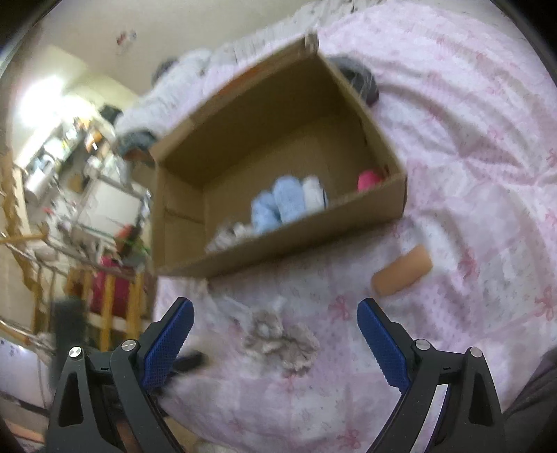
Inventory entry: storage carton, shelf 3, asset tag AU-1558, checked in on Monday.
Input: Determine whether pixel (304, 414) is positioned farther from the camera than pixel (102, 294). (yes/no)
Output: no
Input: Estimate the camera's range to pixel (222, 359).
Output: approx. 23.9 cm
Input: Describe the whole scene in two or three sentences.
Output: An open brown box holding light blue, pale and pink items rests on a pale cloth with a faint pattern. A pale, bumpy item and a smooth tan one lie on the cloth in front of the box. Black gripper parts with rounded ends reach in from the bottom, and the background at the left is cluttered and blurry.
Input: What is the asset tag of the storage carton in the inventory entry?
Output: The storage carton's asset tag is AU-1558.
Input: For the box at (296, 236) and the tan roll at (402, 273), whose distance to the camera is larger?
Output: the box
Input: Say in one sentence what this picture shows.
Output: An open cardboard box with a few small soft-looking items in it sits on a pale patterned cloth, with more small items lying in front of it and black gripper parts at the bottom edge.
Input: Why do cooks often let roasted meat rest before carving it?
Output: Resting helps the meat keep more of its juices when it is cut.
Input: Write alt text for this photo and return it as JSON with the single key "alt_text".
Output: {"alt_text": "Open cardboard box with small colourful items on a pale patterned cloth, seen past the black parts of a gripper"}
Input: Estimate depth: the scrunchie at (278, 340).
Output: approx. 19.0 cm
